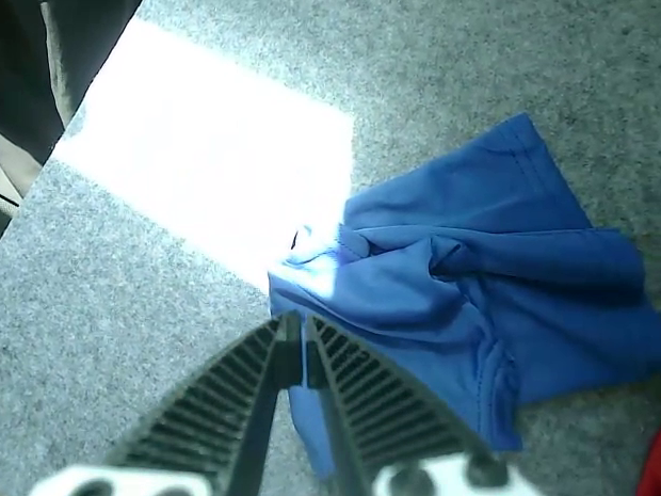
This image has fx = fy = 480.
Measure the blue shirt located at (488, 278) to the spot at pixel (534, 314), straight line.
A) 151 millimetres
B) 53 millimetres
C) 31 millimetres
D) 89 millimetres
C

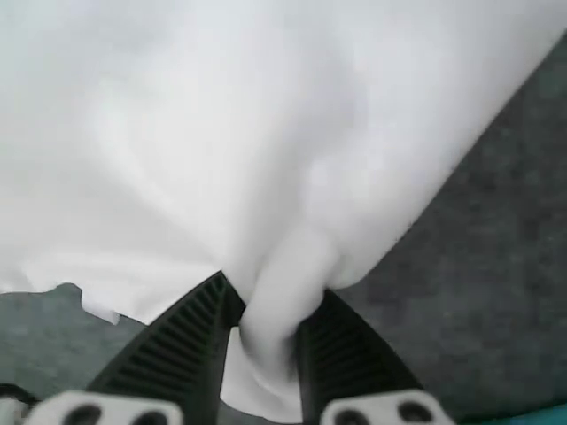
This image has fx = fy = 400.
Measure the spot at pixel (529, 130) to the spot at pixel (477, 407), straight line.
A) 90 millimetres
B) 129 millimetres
B

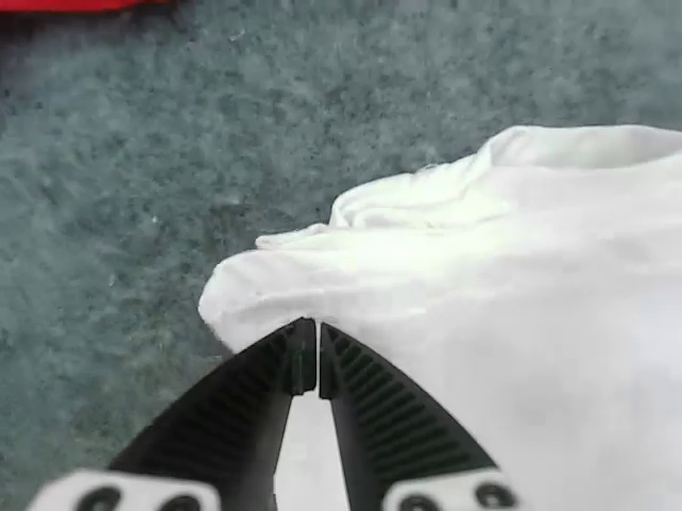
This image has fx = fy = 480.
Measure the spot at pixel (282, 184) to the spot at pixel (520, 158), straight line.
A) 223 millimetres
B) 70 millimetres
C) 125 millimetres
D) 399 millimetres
B

